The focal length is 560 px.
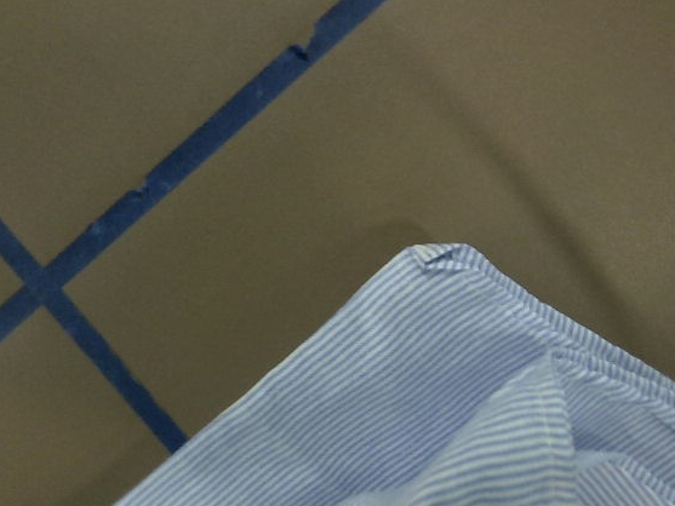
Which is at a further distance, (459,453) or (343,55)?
(343,55)

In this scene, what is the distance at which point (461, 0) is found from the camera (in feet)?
0.592

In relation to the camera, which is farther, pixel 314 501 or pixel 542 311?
pixel 314 501

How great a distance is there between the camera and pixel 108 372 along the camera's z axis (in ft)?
0.685

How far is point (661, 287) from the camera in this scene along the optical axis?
0.186 metres

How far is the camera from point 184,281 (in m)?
0.201

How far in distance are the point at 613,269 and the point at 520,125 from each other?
0.057 metres

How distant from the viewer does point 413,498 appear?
0.159m

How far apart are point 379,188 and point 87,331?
12.0 centimetres

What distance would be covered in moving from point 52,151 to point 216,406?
109mm

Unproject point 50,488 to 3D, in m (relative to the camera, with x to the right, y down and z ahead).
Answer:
(-0.112, 0.092, 0.218)

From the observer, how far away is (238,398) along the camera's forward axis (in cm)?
20.7

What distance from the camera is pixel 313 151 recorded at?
0.627ft

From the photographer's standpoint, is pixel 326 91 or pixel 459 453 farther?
pixel 326 91

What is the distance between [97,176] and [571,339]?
0.557ft

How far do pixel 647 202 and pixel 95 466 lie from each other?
0.221m

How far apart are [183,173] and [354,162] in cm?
6.0

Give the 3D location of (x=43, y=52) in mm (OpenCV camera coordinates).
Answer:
(-103, -70, 196)

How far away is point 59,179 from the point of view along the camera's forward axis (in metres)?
0.201

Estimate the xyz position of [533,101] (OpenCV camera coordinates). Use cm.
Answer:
(6.4, -4.9, 18.2)

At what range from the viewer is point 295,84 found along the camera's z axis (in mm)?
189
